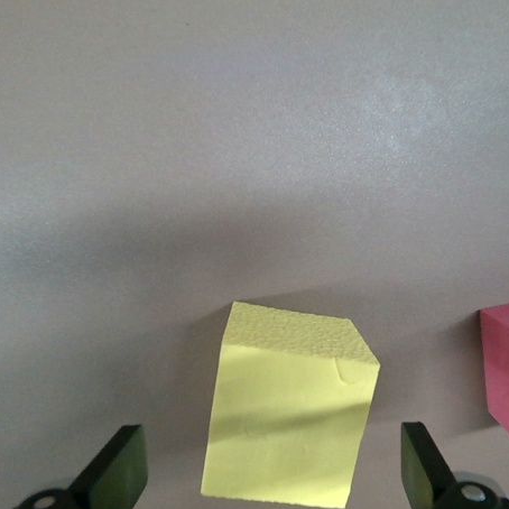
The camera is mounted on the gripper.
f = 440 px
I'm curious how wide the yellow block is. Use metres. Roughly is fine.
0.06 m
